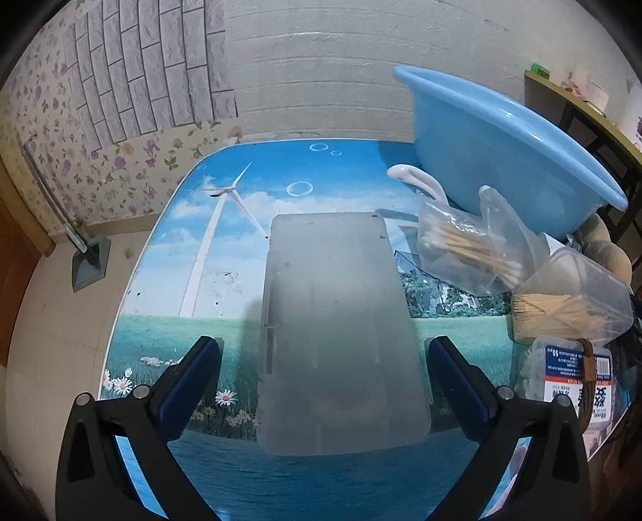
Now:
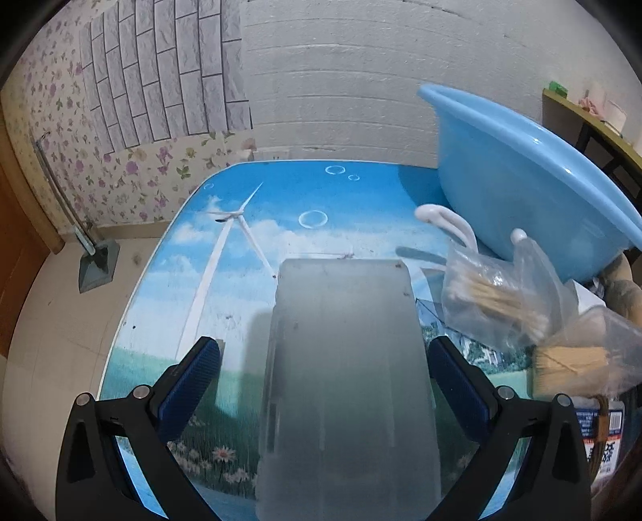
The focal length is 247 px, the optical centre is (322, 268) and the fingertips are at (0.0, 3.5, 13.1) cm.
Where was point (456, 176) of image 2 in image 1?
[430, 147]
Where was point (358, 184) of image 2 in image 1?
[340, 158]
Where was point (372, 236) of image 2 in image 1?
[354, 200]
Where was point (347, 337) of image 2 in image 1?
[331, 271]
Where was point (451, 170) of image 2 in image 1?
[425, 142]
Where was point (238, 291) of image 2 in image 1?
[234, 252]
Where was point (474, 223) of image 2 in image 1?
[446, 186]
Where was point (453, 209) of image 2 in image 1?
[424, 171]
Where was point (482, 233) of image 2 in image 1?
[454, 195]
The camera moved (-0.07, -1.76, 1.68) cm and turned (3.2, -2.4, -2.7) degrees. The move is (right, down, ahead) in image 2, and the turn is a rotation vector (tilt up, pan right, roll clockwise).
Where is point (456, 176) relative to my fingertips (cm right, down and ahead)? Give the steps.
Match in image 1: (430, 147)
Lens distortion: too large to triangulate
Estimated depth ≈ 15.2 cm
Right of the camera ≈ 9.8 cm
Down from the camera ≈ -6.7 cm
From the fingertips = (right, down, depth) − fingertips = (9.8, -6.7, 15.2) − (0.0, 3.5, 13.1) = (9.8, -10.2, 2.1) cm
Between the fingers? no
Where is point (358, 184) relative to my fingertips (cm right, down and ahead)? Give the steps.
Match in image 1: (340, 158)
Lens distortion: small
Without the rotation = (340, 158) rotated by (-3.2, 2.4, 2.7) degrees = (355, 175)
Shift in y = 175 − 184 = -9 px, too small to triangulate
Estimated depth ≈ 21.2 cm
Right of the camera ≈ 3.2 cm
Down from the camera ≈ -7.6 cm
From the fingertips = (right, down, depth) − fingertips = (3.2, -7.6, 21.2) − (0.0, 3.5, 13.1) = (3.2, -11.1, 8.1) cm
Between the fingers? no
